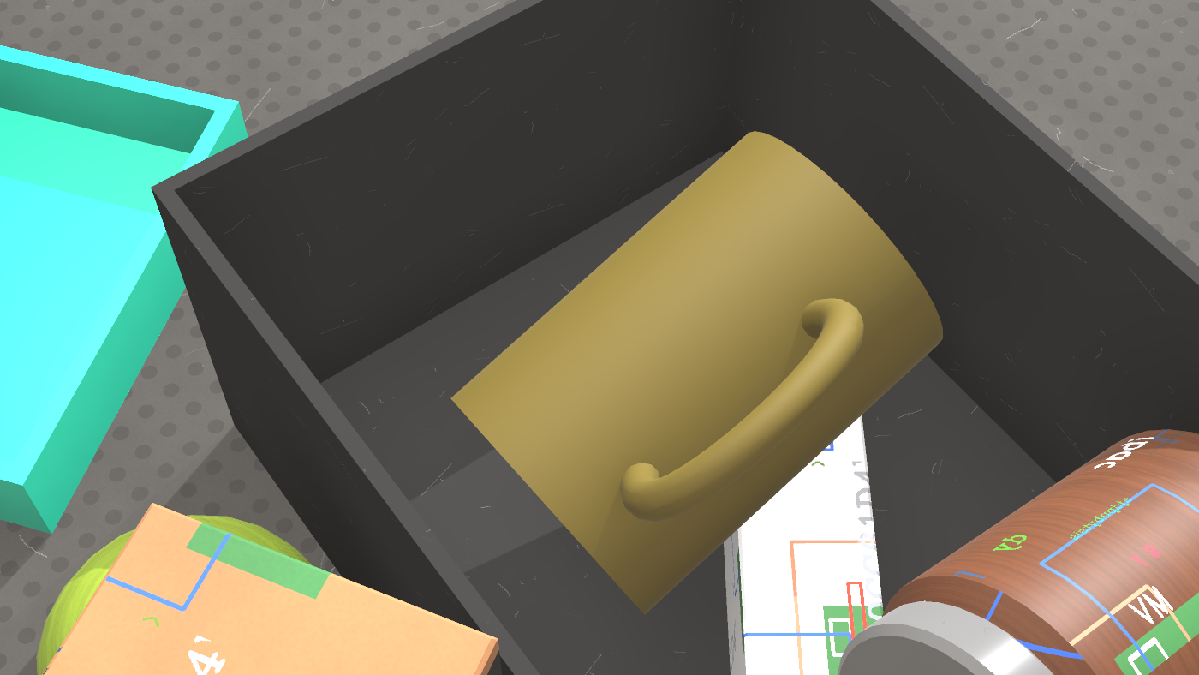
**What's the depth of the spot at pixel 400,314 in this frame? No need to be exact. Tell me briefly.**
The depth is 0.53 metres.

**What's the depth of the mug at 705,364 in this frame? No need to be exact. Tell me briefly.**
The depth is 0.41 metres.

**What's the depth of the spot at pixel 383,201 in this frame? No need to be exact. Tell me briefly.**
The depth is 0.48 metres.

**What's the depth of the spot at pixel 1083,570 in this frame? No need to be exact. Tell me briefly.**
The depth is 0.37 metres.

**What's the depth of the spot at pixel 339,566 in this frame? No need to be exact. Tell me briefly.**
The depth is 0.48 metres.

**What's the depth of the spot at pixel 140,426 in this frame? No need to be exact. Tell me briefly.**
The depth is 0.52 metres.

